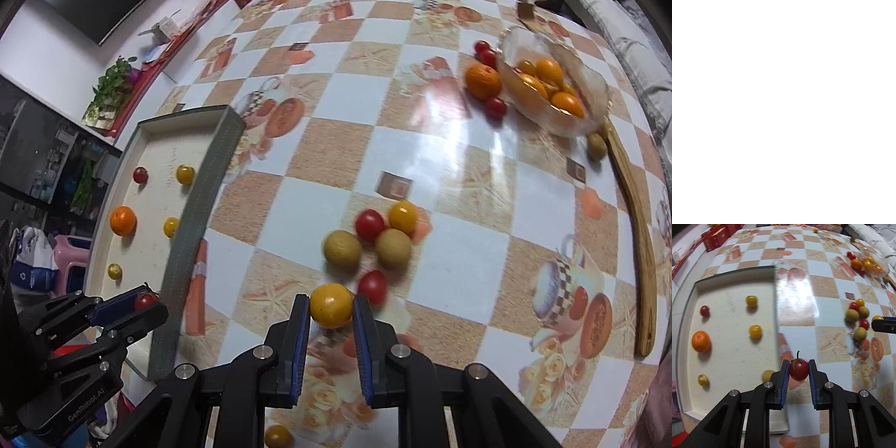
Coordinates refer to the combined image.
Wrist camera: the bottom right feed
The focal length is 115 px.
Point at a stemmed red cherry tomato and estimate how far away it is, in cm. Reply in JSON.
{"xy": [799, 371], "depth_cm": 10.7}
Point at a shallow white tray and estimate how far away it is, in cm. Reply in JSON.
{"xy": [727, 340], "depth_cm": 17.2}
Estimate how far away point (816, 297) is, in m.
0.23
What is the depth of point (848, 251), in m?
0.29
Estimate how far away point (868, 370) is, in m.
0.19
